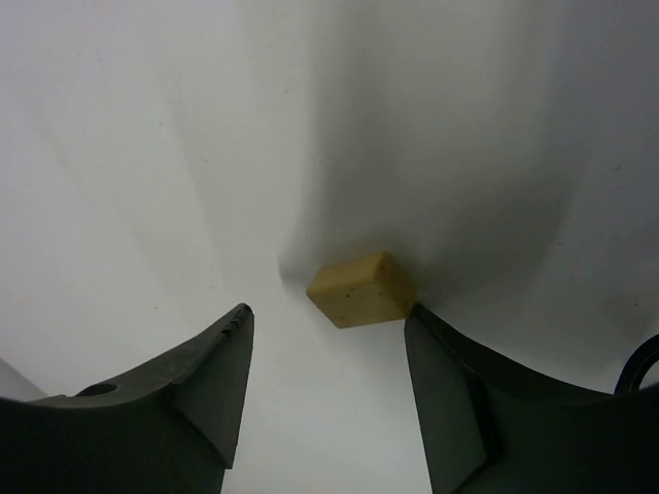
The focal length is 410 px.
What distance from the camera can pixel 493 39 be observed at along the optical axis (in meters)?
0.078

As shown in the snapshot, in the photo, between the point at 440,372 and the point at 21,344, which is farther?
the point at 21,344

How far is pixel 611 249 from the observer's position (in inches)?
3.87

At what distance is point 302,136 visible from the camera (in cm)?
11.1

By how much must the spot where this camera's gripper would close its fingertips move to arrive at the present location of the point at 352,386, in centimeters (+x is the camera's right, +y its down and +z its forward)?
(1.1, 4.5, 5.4)

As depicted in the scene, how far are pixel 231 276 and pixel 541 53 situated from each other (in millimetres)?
140

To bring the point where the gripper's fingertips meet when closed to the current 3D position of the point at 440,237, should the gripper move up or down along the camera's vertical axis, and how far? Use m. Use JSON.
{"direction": "up", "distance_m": 0.027}

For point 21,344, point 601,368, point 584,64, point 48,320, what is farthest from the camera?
point 21,344

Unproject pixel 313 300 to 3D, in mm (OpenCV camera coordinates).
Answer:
(-7, 18, 144)

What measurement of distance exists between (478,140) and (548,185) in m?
0.020

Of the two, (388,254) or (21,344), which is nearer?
(388,254)

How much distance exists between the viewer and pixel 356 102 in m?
0.098

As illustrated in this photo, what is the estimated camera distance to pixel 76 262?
9.23 inches

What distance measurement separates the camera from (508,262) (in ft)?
0.373

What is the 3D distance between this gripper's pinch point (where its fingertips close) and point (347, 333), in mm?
27

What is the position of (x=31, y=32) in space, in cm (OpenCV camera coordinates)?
(-9.4, -6.7, 12.4)

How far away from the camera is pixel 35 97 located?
0.145m

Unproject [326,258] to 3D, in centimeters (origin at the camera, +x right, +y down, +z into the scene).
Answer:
(-0.3, 0.3, 14.3)

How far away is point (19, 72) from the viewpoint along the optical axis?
0.457 feet

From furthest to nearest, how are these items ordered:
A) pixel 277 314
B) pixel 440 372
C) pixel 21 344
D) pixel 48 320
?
pixel 21 344 > pixel 48 320 > pixel 277 314 > pixel 440 372

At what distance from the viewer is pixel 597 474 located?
0.047 meters

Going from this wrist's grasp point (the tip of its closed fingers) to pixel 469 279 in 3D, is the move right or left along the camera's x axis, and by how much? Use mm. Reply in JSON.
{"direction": "right", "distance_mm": 43}

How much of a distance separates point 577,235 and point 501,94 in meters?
0.041

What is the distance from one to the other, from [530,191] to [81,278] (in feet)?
0.833

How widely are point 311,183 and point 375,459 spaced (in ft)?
0.705

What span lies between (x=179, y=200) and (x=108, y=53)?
5.3 cm
